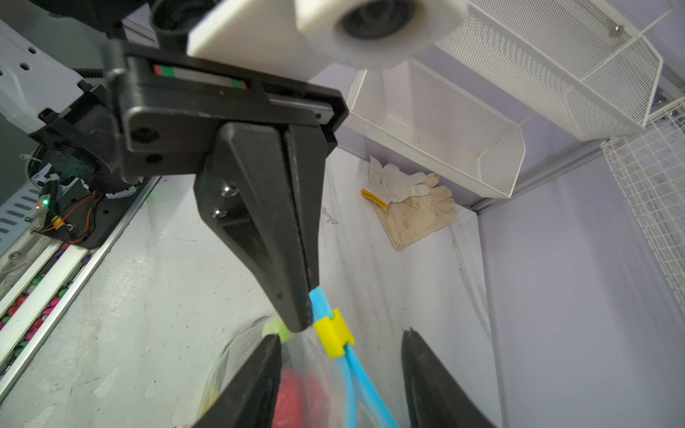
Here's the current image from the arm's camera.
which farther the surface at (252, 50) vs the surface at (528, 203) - the surface at (528, 203)
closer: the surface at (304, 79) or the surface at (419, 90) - the surface at (304, 79)
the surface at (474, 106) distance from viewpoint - 45.4cm
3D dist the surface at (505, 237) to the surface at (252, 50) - 70.0cm
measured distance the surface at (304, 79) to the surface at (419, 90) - 39.8cm
